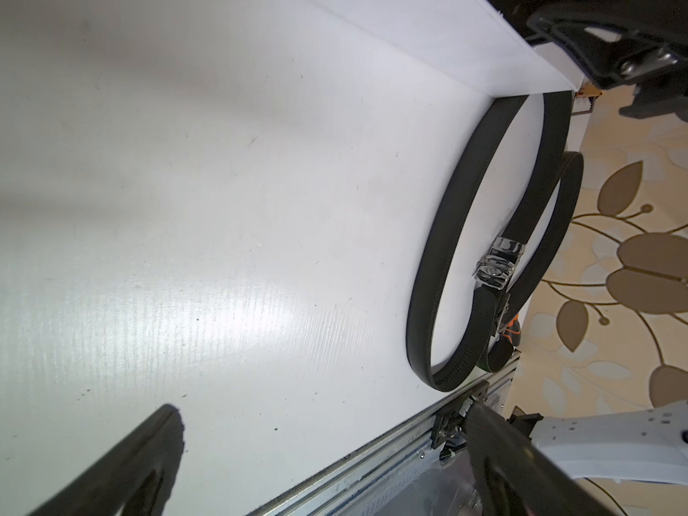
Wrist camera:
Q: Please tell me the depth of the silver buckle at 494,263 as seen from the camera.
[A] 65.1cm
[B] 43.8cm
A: [B]
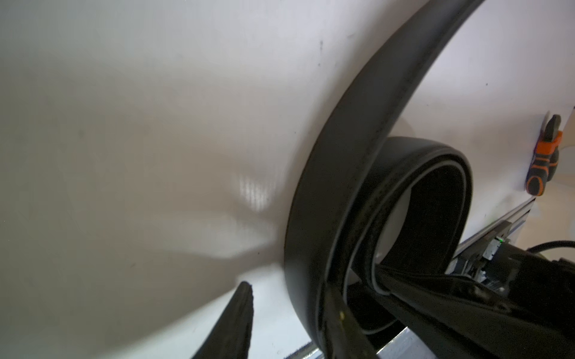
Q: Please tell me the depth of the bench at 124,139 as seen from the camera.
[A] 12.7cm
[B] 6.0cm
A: [B]
